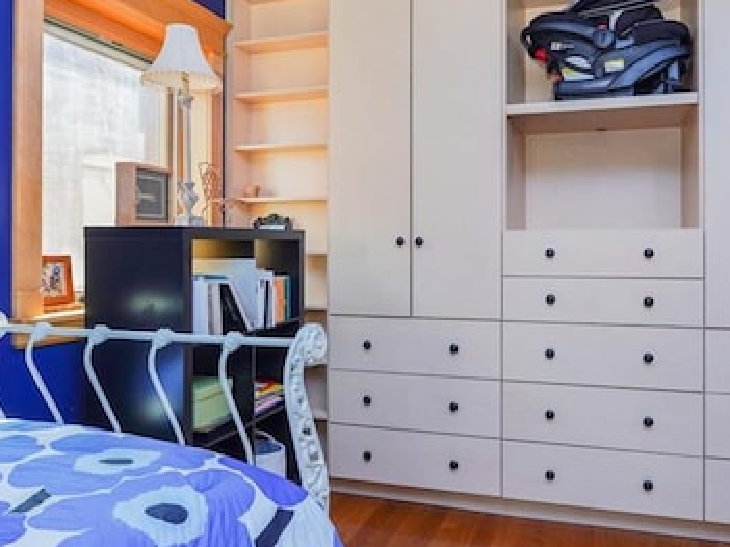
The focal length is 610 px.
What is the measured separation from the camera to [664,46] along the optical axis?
2207 mm

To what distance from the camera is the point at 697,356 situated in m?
2.16

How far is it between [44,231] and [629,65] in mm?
2225

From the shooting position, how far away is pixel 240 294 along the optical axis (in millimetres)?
2225

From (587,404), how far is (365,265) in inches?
41.2

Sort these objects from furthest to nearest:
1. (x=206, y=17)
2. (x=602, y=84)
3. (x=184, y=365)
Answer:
(x=206, y=17) → (x=602, y=84) → (x=184, y=365)

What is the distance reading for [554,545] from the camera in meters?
2.23

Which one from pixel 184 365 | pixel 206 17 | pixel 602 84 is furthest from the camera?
pixel 206 17

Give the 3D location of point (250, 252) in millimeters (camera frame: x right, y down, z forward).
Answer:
(-449, -88, 2495)

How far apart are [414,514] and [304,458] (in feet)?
4.62

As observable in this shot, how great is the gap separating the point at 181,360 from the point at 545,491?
1452mm

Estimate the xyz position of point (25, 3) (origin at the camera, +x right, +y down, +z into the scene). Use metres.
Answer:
(-1.03, -0.83, 1.92)

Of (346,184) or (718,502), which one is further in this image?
(346,184)

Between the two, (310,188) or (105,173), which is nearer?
(105,173)

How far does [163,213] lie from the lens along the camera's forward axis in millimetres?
2422

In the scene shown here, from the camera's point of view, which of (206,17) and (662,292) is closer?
(662,292)

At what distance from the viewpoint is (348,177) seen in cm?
264

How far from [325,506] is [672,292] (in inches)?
60.2

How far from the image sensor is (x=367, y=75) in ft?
8.48

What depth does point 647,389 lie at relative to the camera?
222 centimetres

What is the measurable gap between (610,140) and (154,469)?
7.41 feet

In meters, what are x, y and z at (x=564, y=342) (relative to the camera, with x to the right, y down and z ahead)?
(0.77, 0.26, 2.33)

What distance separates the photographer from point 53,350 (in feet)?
6.78
